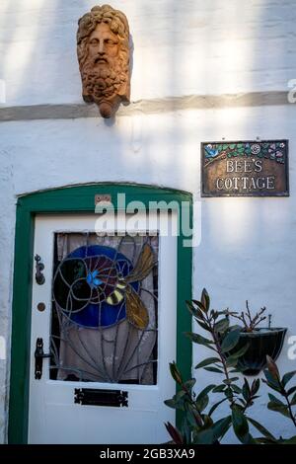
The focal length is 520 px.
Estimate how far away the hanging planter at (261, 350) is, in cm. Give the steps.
Endpoints: (231, 351), (281, 351)
Physical span ~ 31.1 cm
Span in the image = 281 - 231 = 50 px
Depth = focal length * physical span / span in the image = 520 * 31.1 / 50 = 323.4 cm
